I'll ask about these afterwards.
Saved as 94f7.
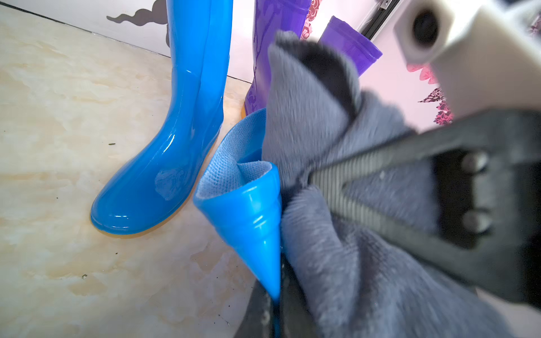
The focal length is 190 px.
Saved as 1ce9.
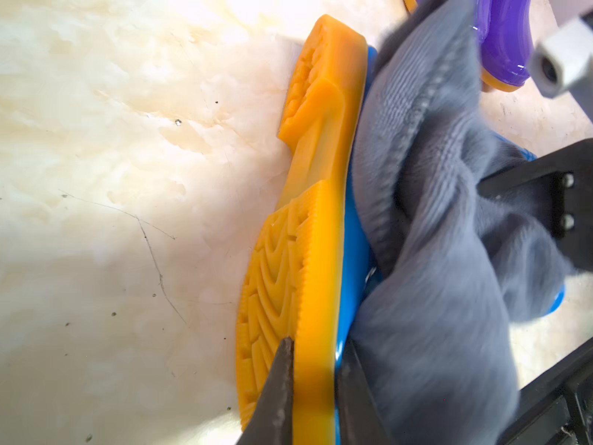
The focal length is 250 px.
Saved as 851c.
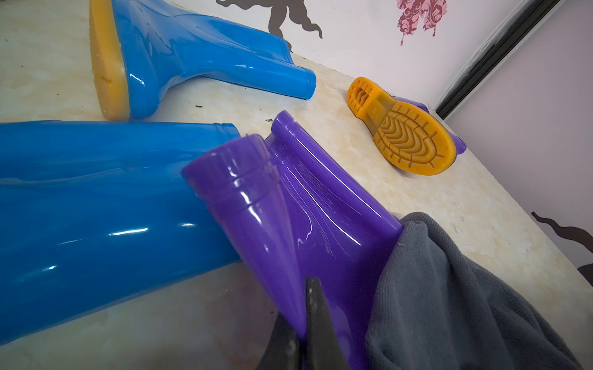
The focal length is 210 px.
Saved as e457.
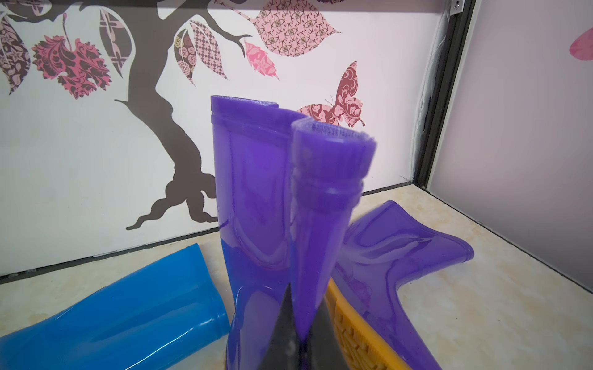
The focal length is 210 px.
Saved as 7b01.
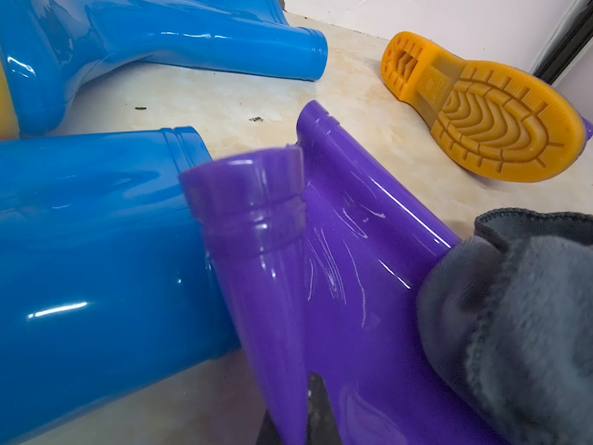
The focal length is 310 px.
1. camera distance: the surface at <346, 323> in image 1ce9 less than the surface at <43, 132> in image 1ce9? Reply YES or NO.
YES
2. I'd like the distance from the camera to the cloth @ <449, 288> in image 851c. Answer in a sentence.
The scene depth at the cloth @ <449, 288> in image 851c is 14.5 cm.
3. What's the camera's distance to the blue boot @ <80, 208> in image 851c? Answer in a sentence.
The blue boot @ <80, 208> in image 851c sits 10.9 cm from the camera.
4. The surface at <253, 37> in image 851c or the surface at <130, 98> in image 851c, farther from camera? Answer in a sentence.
Depth comparison of the surface at <253, 37> in image 851c and the surface at <130, 98> in image 851c: the farther is the surface at <253, 37> in image 851c.
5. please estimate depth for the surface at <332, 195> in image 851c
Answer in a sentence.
The surface at <332, 195> in image 851c lies at roughly 15.4 cm from the camera.
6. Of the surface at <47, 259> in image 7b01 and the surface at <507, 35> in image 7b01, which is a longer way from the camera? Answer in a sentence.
Checking the surface at <47, 259> in image 7b01 against the surface at <507, 35> in image 7b01, the farther from the camera turns out to be the surface at <507, 35> in image 7b01.
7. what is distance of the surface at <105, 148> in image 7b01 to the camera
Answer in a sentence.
Along the camera's viewing axis, the surface at <105, 148> in image 7b01 is 14.8 cm out.
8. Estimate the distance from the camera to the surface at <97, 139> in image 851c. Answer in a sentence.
The scene depth at the surface at <97, 139> in image 851c is 13.9 cm.
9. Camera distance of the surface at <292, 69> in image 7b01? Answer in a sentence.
The surface at <292, 69> in image 7b01 is at a depth of 31.9 cm.
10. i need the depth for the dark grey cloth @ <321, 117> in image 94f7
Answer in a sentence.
From where the picture was taken, the dark grey cloth @ <321, 117> in image 94f7 is about 8.3 cm away.
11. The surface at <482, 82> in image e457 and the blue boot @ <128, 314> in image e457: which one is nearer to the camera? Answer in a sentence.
Weighing the surface at <482, 82> in image e457 against the blue boot @ <128, 314> in image e457 for camera distance, the nearer is the blue boot @ <128, 314> in image e457.
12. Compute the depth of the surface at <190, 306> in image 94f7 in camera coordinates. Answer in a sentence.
The estimated depth of the surface at <190, 306> in image 94f7 from the camera is 20.8 cm.
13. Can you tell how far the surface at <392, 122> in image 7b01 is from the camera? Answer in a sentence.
The distance from the camera to the surface at <392, 122> in image 7b01 is 33.8 cm.
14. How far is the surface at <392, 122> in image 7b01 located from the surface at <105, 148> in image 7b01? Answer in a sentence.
In the real scene, the surface at <392, 122> in image 7b01 and the surface at <105, 148> in image 7b01 are separated by 28.2 cm, point to point.
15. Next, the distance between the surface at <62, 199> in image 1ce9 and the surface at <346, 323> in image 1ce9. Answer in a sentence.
Taking depth into account, the surface at <62, 199> in image 1ce9 and the surface at <346, 323> in image 1ce9 are 14.2 cm apart.
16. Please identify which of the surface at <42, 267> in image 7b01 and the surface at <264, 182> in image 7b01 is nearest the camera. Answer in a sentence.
Between the surface at <42, 267> in image 7b01 and the surface at <264, 182> in image 7b01, the one more in the foreground is the surface at <264, 182> in image 7b01.
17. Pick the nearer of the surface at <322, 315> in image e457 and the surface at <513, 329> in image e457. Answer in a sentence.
In the depth comparison of the surface at <322, 315> in image e457 and the surface at <513, 329> in image e457, the closer one is the surface at <322, 315> in image e457.
